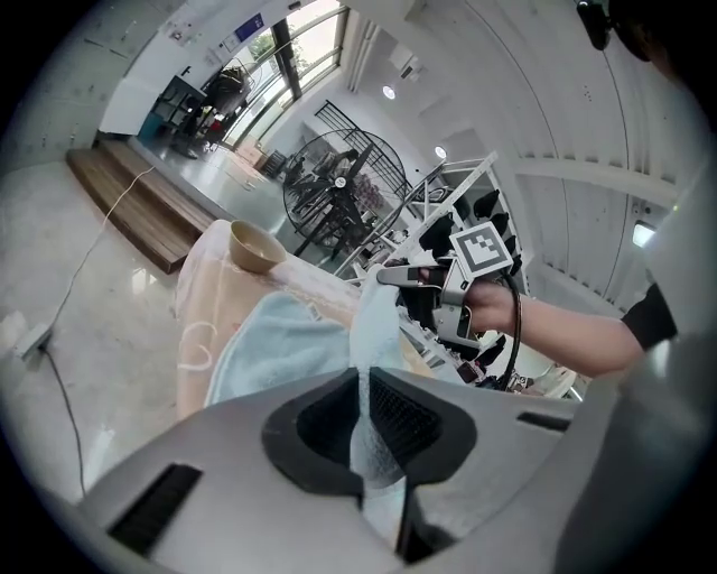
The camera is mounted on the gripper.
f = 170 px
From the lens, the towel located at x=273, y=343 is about 181 millimeters away.
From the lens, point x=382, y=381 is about 90 millimeters away.
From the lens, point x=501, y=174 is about 1451 millimeters away.
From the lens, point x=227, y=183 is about 1689 millimeters away.
